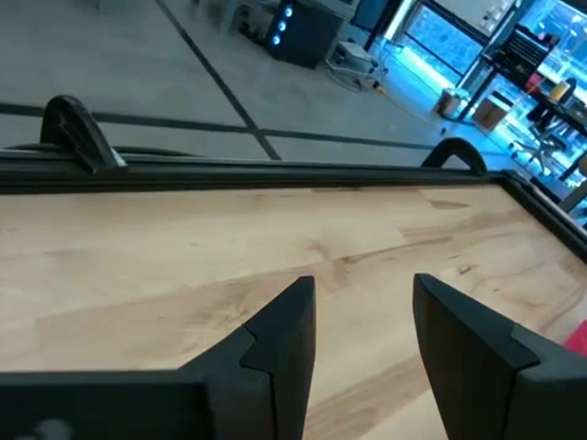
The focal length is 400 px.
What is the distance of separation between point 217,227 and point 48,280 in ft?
0.393

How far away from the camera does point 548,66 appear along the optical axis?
404.1cm

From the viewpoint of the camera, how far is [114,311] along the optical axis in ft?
0.765

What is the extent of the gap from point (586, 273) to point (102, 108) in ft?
6.306

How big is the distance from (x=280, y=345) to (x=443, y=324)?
0.037 meters

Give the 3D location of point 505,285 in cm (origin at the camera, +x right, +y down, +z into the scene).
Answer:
(25.6, 7.9, 45.6)

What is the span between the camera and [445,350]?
0.080 meters

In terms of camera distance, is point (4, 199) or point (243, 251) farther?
point (243, 251)

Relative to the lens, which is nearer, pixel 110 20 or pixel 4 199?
pixel 4 199

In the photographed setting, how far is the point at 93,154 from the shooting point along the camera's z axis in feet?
0.929

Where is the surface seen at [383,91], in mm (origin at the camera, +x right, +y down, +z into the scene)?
(984, -1407, 4264)

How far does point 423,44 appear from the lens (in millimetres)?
4852

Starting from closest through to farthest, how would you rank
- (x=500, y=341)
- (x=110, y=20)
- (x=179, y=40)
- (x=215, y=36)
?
1. (x=500, y=341)
2. (x=110, y=20)
3. (x=179, y=40)
4. (x=215, y=36)

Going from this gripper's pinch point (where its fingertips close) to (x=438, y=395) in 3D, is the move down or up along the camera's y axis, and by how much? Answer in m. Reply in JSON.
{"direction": "down", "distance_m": 0.019}

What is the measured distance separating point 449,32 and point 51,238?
532.5 centimetres

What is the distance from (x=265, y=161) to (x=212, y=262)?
0.138 meters

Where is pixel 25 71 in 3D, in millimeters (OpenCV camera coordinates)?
(-1158, -644, 1817)

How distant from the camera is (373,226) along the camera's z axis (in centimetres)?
42.4

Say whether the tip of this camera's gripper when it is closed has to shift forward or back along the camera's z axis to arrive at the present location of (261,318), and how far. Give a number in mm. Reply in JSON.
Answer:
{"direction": "back", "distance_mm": 30}

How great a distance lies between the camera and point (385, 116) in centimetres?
361.7

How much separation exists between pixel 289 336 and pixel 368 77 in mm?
4421

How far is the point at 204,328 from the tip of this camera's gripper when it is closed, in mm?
166

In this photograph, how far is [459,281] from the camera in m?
0.417

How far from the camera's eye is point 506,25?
4.250 meters

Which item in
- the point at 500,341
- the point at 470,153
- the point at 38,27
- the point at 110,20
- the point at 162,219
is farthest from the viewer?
the point at 110,20

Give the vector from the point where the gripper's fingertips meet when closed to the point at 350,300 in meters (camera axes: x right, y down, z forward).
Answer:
(0.027, 0.046, 0.215)

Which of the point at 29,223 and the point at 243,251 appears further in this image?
the point at 243,251
